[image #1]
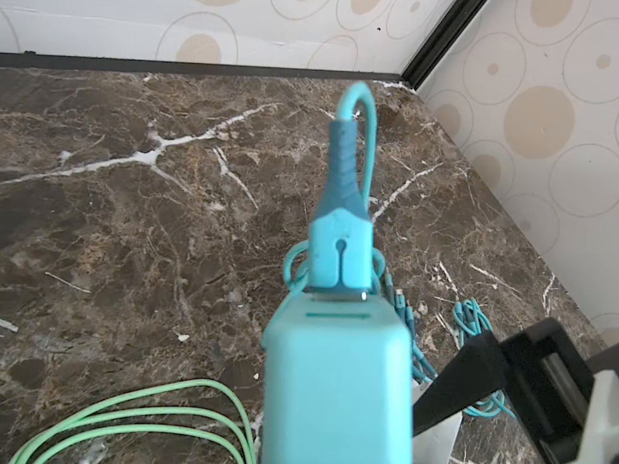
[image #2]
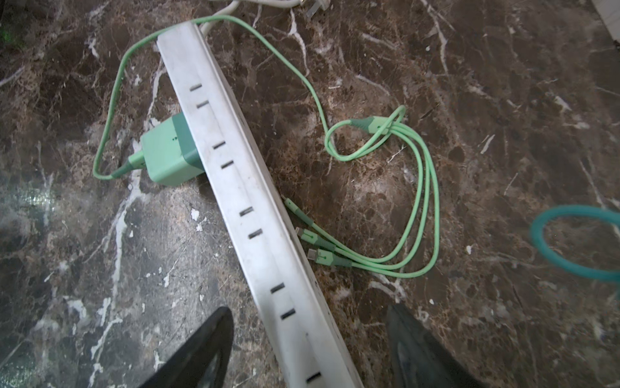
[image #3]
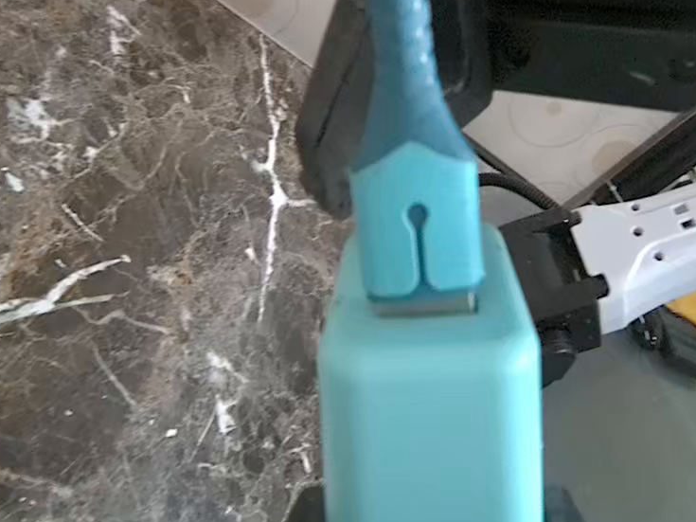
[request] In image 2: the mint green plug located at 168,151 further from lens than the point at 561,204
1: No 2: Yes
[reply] 1
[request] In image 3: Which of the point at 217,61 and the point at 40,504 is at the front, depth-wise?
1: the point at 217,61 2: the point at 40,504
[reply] 2
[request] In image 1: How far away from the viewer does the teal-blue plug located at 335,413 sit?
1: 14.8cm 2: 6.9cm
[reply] 2
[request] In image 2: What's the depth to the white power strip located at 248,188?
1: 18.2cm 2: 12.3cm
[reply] 2
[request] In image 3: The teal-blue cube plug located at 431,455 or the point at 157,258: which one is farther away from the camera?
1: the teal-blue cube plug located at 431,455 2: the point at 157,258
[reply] 2
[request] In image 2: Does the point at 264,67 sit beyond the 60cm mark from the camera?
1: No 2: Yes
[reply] 1
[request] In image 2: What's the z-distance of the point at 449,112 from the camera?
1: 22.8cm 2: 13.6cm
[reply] 1
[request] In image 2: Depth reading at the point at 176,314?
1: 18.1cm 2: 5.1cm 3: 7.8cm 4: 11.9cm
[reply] 1
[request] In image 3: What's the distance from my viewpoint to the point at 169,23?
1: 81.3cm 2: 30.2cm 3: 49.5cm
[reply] 3
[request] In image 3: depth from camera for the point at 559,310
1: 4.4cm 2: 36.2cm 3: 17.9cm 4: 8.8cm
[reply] 2
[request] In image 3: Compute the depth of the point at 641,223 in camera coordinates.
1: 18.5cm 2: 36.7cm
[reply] 2
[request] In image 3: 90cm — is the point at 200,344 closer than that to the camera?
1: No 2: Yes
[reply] 2
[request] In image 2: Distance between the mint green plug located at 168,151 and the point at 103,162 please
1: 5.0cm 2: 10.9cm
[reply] 2
